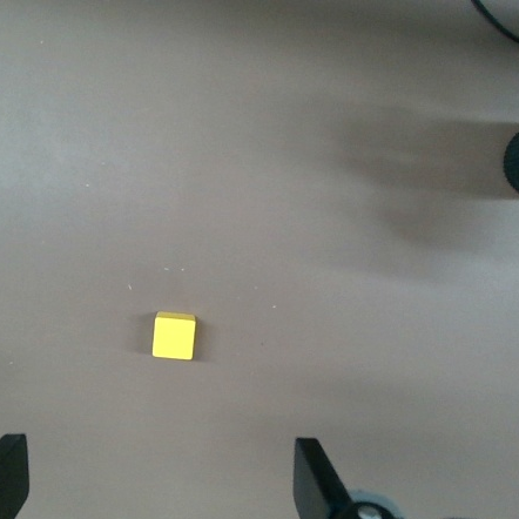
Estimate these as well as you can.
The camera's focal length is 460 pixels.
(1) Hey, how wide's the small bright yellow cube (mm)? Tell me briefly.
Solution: The estimated width of the small bright yellow cube is 49 millimeters.
